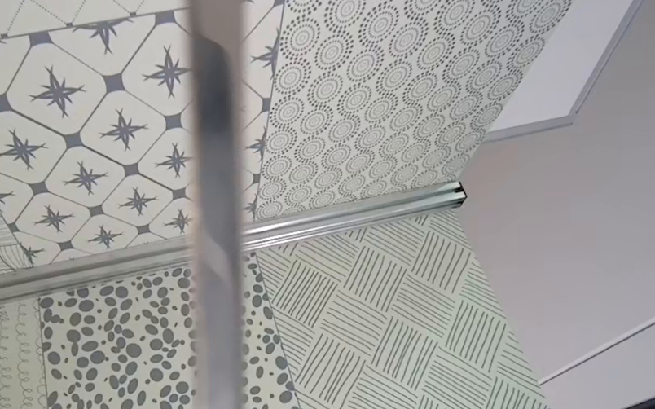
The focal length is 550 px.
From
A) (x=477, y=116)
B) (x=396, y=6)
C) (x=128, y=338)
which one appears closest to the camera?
(x=396, y=6)

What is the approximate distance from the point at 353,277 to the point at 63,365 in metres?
0.455

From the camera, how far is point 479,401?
2.615 ft

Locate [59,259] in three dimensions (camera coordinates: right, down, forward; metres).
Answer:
(-0.396, 0.074, 0.749)

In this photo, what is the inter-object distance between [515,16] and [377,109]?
0.169m

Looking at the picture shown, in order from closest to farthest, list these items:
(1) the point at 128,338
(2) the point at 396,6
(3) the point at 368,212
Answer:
(2) the point at 396,6
(1) the point at 128,338
(3) the point at 368,212

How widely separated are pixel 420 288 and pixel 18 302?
2.016 ft

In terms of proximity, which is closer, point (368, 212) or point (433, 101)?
point (433, 101)

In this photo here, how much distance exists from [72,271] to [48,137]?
270mm

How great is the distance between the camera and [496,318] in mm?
874

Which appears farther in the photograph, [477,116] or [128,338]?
[477,116]

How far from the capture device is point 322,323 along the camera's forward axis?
32.33 inches

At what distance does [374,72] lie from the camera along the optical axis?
2.211 feet

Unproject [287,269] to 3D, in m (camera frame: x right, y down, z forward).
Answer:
(-0.069, 0.098, 0.864)

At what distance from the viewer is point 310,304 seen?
837mm

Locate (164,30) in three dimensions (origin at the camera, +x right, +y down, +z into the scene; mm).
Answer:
(-156, -152, 521)

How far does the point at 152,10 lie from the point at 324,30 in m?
0.177

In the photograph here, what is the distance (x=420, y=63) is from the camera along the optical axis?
691mm

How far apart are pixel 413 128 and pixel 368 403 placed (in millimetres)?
359

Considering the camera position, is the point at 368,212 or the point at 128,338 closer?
the point at 128,338

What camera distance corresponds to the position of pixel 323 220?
0.895 meters

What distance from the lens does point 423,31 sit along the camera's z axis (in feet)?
2.127

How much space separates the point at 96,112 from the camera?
1.845ft
